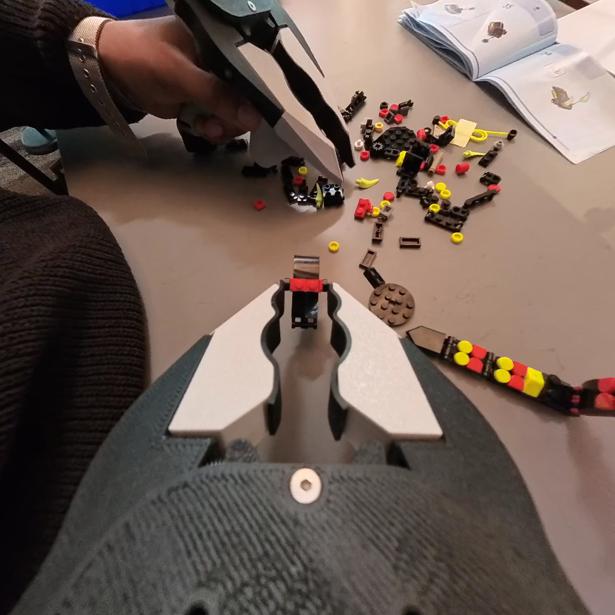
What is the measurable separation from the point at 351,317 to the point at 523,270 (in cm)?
16.8

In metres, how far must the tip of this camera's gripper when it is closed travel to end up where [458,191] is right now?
0.167

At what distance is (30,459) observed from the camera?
0.413 feet

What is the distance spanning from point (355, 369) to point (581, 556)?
174mm

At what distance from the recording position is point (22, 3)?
186mm

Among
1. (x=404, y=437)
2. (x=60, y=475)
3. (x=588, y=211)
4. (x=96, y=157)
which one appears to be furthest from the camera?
(x=96, y=157)

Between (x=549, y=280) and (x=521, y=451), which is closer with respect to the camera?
(x=521, y=451)

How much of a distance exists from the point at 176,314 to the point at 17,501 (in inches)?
4.69

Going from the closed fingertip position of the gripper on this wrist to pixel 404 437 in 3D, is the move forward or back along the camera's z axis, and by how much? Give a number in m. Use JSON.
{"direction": "back", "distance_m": 0.090}

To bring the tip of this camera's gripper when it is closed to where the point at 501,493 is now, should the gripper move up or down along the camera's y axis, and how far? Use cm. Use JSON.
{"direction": "down", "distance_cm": 5.2}

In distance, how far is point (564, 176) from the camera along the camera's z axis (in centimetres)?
21.5

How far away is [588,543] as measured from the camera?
13.4 centimetres

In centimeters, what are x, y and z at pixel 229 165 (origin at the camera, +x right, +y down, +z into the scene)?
(-7.5, -13.6, 24.7)

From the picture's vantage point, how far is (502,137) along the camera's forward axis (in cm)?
23.5

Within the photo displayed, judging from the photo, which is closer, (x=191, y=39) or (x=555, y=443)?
(x=555, y=443)

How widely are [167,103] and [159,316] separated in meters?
0.171

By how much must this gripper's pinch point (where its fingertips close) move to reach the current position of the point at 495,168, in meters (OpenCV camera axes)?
(0.163, -0.106, 0.071)

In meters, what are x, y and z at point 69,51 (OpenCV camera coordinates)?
(-0.183, -0.197, 0.199)

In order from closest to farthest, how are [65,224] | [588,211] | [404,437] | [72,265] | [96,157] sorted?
[404,437], [72,265], [65,224], [588,211], [96,157]

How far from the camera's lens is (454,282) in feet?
0.623

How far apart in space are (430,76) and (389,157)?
12.7cm

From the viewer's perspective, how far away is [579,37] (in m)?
0.271

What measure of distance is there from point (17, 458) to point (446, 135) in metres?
0.360

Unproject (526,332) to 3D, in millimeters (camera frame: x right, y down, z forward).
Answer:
(147, 17, 174)

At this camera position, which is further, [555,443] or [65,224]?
[65,224]

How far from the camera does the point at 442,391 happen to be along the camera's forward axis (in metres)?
0.073

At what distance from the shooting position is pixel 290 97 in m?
0.171
